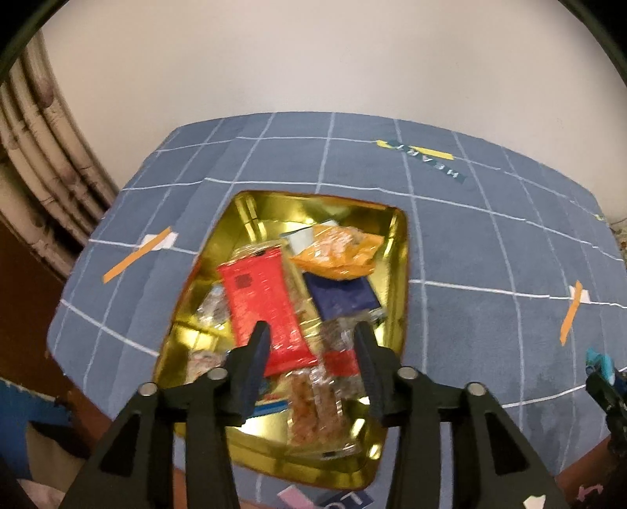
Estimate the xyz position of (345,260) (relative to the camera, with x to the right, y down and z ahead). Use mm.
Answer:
(26, -5, 191)

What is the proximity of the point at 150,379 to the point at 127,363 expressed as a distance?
1.55 inches

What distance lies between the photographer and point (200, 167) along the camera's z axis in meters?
0.36

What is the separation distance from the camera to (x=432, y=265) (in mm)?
234

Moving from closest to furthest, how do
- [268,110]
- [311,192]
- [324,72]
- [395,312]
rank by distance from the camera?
[395,312]
[311,192]
[324,72]
[268,110]

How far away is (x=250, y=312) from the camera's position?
0.18 metres

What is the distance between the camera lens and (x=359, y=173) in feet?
1.03

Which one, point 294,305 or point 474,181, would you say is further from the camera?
point 474,181

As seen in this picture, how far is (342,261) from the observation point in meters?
0.19

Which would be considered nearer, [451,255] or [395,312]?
[395,312]

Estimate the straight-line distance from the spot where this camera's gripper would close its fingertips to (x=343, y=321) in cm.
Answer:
3.7

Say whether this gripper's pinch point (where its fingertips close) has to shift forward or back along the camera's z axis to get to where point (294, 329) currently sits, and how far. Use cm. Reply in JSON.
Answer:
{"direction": "forward", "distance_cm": 4.8}

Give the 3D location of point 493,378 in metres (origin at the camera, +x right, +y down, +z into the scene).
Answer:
(0.175, 0.109, 0.166)

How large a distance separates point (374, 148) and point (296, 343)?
0.32 metres

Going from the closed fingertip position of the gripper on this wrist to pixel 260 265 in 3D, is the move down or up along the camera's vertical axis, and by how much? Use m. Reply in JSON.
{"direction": "up", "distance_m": 0.035}

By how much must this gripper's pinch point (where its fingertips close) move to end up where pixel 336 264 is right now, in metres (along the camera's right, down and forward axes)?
(0.019, -0.036, 0.059)

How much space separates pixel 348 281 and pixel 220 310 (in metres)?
0.12

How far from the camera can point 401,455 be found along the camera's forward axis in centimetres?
4.3

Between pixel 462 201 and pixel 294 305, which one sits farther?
pixel 462 201

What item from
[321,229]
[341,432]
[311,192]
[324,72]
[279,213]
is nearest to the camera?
[341,432]

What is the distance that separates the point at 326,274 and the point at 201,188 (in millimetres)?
245

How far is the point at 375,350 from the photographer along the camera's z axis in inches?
3.63

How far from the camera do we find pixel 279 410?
0.17m

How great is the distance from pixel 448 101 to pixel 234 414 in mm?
539

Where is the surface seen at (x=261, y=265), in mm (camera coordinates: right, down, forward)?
(-44, -1, 208)

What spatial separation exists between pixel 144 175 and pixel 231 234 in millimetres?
320

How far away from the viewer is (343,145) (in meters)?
0.35
